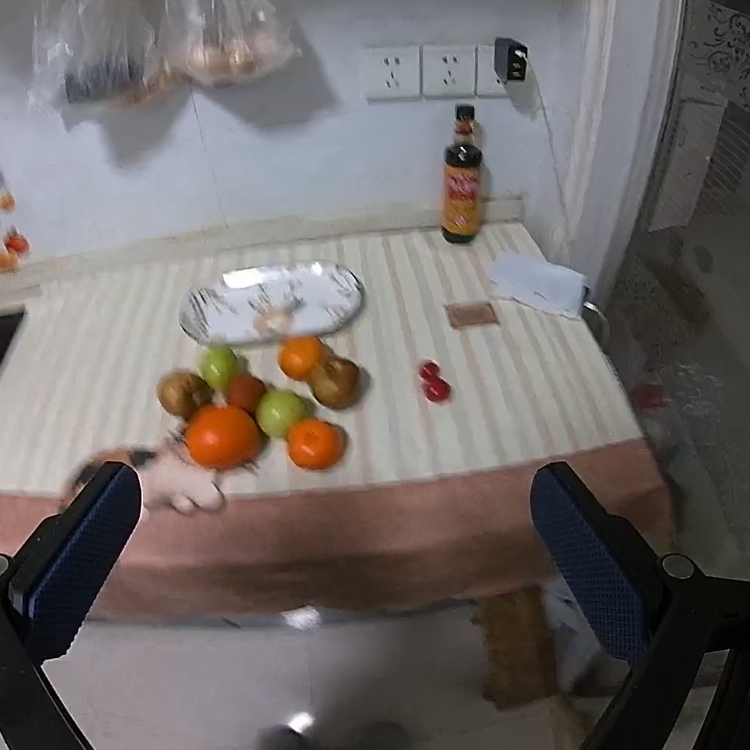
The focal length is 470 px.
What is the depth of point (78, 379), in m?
0.669
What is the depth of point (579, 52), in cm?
55.0
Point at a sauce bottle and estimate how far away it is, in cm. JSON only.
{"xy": [461, 179], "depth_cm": 70.7}
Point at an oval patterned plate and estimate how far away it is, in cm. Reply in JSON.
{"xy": [271, 300], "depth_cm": 73.6}
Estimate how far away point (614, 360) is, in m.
0.777
